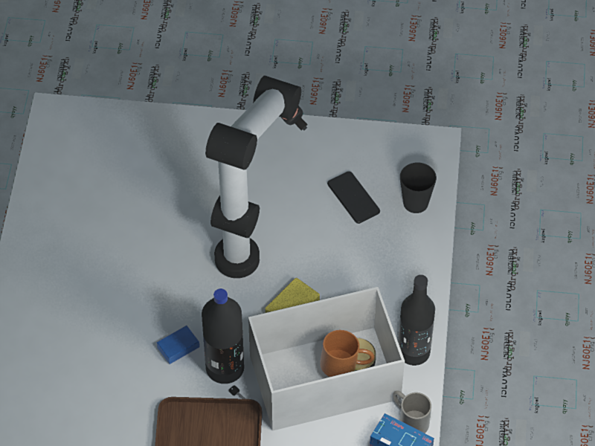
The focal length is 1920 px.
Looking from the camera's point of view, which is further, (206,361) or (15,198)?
(15,198)

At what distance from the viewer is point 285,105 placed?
437.1 centimetres

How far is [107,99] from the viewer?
4802 mm

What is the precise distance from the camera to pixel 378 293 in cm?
427.6

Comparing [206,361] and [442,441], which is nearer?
[206,361]

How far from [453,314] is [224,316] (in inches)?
52.16

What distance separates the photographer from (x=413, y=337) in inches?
168.01

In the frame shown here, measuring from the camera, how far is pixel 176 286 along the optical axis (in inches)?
176.67

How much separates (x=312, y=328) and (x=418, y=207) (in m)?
0.442

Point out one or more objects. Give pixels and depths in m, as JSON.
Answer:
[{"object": "cup", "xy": [417, 186], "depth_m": 4.617}, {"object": "block", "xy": [178, 344], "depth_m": 4.367}]

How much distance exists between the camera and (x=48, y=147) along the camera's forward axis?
471.6cm

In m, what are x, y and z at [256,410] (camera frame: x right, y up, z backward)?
(-0.091, -0.421, -4.297)

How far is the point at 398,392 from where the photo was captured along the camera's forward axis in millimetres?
4246

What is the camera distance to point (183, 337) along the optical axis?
14.363 ft

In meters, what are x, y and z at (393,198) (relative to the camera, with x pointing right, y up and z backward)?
(0.231, 0.058, -4.630)

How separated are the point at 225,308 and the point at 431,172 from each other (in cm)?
70.9

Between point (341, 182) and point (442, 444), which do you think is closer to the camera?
point (341, 182)

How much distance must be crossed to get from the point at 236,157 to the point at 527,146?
173.6cm
